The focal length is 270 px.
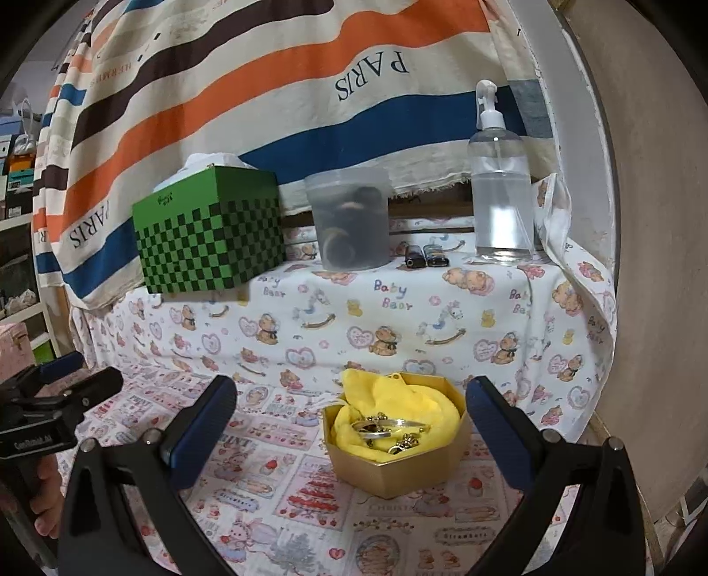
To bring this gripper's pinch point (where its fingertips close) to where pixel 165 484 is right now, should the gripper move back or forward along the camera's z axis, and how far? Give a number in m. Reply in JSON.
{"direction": "back", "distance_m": 0.086}

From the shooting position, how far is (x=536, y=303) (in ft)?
0.69

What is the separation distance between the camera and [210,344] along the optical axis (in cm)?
32.7

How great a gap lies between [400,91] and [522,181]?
16.8 centimetres

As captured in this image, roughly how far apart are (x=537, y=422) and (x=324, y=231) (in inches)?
13.76

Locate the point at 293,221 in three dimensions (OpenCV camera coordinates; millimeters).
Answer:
(-85, -113, 376)

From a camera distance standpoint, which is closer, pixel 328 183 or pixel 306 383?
pixel 328 183

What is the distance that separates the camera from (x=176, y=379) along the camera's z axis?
1.125ft

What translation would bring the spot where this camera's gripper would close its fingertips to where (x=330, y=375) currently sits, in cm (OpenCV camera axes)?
(-2.6, 5.1, 17.4)

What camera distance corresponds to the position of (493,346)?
0.25 meters

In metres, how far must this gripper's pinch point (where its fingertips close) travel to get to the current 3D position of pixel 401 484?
0.10

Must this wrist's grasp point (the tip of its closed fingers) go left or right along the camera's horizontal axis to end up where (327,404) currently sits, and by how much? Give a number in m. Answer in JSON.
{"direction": "left", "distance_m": 0.029}

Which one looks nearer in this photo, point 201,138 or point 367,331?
point 367,331

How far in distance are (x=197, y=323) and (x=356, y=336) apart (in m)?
0.22

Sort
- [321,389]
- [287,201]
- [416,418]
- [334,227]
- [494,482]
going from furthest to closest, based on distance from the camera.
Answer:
[287,201]
[321,389]
[334,227]
[416,418]
[494,482]

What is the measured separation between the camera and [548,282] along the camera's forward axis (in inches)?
8.17

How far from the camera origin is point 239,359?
32.4 cm

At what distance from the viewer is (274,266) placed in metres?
0.35

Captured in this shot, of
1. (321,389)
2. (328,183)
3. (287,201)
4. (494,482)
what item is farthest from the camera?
(287,201)

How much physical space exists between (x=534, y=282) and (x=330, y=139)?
0.30 meters

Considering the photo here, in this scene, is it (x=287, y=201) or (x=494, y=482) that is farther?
(x=287, y=201)

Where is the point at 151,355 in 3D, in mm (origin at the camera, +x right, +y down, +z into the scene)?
(-359, 100, 381)

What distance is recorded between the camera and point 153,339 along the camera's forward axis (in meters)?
0.36

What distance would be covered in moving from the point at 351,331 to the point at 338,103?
0.980ft

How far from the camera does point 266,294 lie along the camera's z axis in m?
0.29

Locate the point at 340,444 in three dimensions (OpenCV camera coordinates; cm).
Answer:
(-0.8, 10.3, 17.4)

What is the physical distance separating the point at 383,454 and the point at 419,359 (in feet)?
0.41
